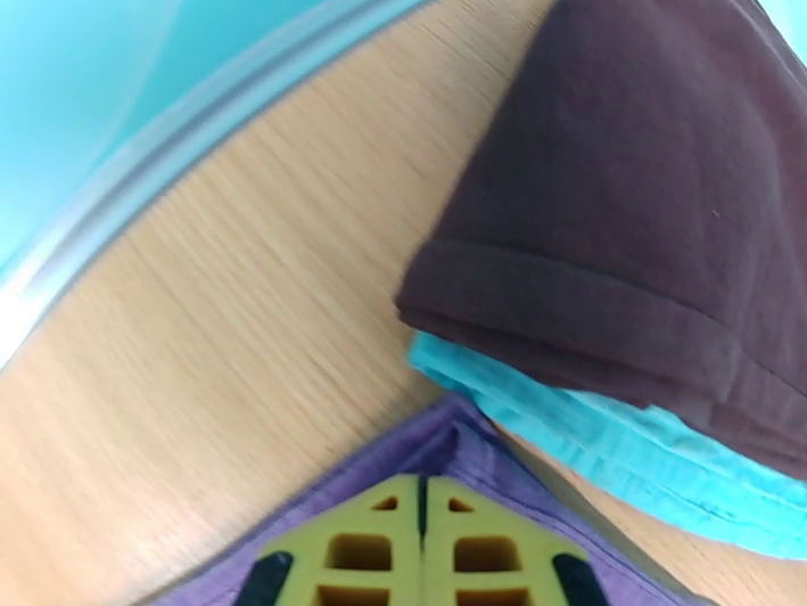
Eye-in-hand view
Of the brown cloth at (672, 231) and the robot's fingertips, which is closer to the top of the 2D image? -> the brown cloth at (672, 231)
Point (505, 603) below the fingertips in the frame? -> yes
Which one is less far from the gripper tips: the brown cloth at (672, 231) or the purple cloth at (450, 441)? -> the purple cloth
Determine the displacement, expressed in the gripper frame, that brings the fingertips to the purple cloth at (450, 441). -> right by 0.6 cm; down by 4.1 cm; forward by 5.3 cm
